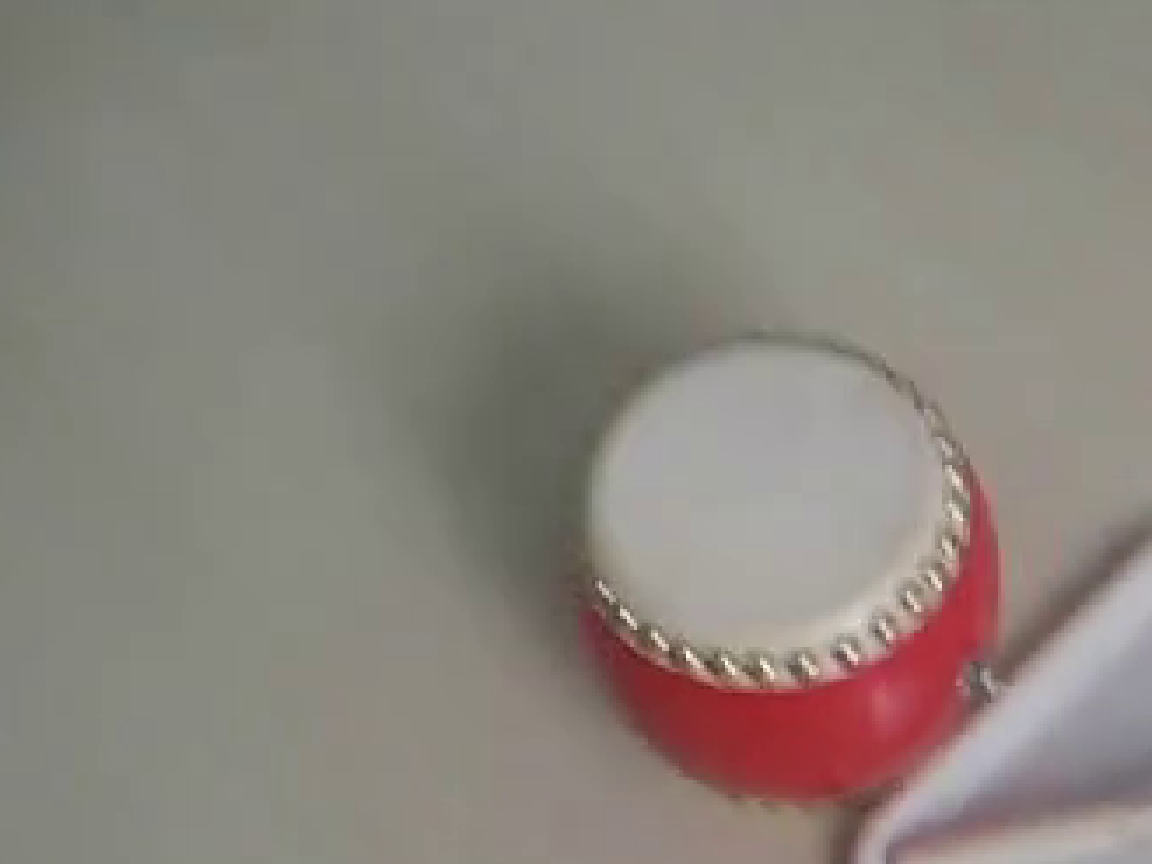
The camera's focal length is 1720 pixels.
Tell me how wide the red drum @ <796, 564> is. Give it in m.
around 0.129 meters

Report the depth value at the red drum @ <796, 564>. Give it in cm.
around 51.8 centimeters

